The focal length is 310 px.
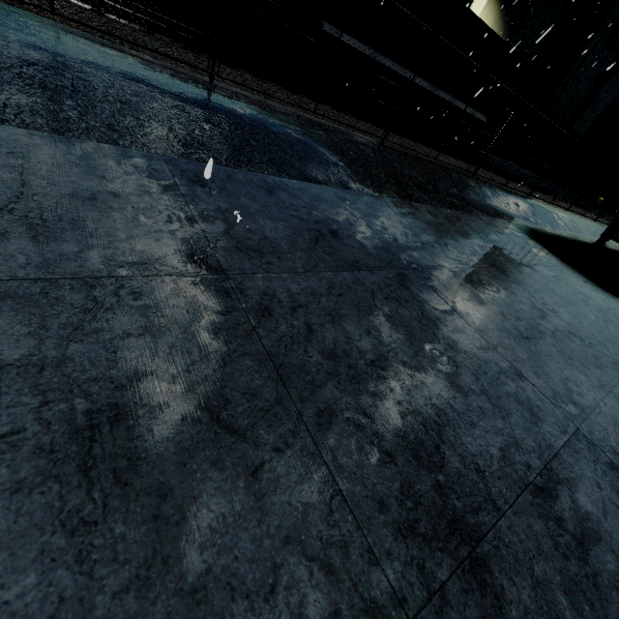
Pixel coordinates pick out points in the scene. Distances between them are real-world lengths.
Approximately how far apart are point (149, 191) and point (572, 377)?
8.80 ft

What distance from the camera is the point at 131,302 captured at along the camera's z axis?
3.51 ft

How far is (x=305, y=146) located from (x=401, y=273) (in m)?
3.32

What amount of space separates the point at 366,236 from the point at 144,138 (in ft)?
8.18

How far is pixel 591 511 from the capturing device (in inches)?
45.3

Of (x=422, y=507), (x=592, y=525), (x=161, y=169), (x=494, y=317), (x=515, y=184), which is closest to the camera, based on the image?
(x=422, y=507)

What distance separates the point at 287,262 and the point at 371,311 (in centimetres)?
51

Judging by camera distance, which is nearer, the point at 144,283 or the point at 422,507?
the point at 422,507

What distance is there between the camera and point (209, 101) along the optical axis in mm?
4285

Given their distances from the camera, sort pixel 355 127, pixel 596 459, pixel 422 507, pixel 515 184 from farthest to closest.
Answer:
pixel 515 184, pixel 355 127, pixel 596 459, pixel 422 507

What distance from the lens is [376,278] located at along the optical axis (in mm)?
1894

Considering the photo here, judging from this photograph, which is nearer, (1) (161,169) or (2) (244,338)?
(2) (244,338)

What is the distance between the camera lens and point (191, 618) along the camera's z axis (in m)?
0.58

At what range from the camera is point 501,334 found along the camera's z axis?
6.45ft

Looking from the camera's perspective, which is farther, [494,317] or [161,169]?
[494,317]

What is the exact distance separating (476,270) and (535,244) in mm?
2814

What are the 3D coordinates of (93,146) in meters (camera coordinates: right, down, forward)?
(-1.24, -0.94, 1.78)

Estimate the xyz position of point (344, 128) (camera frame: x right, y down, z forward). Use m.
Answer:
(0.79, -4.07, 6.95)

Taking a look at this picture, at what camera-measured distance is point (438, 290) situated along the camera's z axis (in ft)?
6.88

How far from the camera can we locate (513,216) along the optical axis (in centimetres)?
922

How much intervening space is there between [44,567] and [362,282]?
1.58 m

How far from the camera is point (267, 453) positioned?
862 millimetres

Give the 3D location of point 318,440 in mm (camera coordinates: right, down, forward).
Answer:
(28, 402, 949)
